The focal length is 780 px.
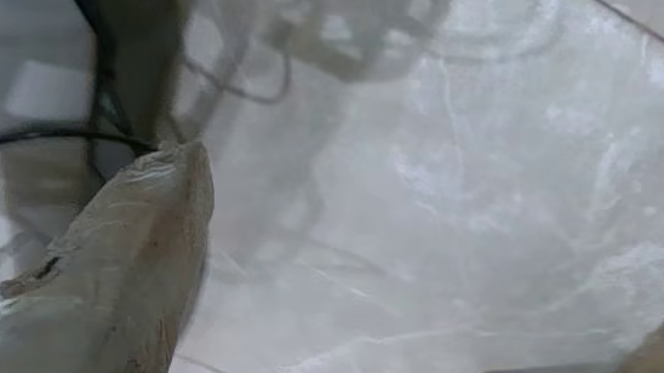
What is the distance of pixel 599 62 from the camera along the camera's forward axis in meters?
0.634

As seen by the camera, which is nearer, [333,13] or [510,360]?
[333,13]

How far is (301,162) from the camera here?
741mm

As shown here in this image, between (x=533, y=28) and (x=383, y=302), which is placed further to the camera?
(x=383, y=302)

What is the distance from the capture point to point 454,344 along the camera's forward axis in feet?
2.782

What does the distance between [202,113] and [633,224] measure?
41.3cm

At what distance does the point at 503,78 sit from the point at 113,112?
319 millimetres

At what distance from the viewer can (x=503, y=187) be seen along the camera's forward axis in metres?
0.721

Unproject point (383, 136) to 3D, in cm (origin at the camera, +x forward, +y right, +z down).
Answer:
(71.0, 4.8, -4.5)

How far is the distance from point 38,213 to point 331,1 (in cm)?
27.5

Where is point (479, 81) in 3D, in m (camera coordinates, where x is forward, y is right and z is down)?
(0.663, 0.126, -0.089)

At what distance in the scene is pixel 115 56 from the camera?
485mm

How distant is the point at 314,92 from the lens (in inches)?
27.39

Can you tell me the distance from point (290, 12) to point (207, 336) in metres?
0.397

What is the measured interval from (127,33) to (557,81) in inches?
13.67

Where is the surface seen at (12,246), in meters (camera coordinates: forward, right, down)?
(0.540, -0.202, 0.040)

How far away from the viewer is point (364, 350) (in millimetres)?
871

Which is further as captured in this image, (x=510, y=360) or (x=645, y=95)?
(x=510, y=360)

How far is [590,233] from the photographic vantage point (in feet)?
2.414

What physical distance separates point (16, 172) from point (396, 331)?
460mm

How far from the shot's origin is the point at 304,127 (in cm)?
71.9
